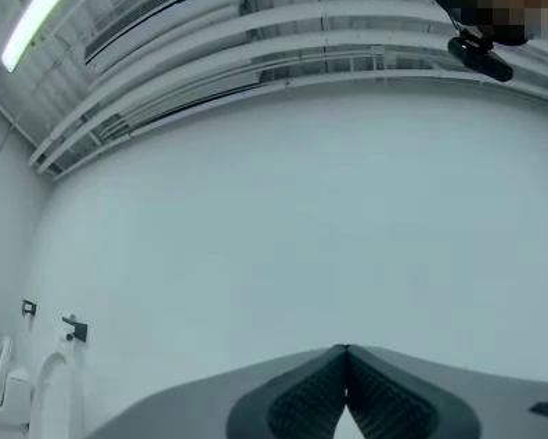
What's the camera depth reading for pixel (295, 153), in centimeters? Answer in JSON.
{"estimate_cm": 98.2}
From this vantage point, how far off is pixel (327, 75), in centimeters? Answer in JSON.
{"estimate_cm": 110.2}
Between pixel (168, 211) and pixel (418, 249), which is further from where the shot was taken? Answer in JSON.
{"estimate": "pixel (168, 211)"}
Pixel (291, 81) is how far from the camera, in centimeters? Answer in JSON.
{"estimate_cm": 117.1}
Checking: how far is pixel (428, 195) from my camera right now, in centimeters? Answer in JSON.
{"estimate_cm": 64.9}
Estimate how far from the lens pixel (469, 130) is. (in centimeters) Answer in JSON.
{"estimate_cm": 74.5}
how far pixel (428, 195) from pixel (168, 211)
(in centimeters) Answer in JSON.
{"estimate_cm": 118.7}
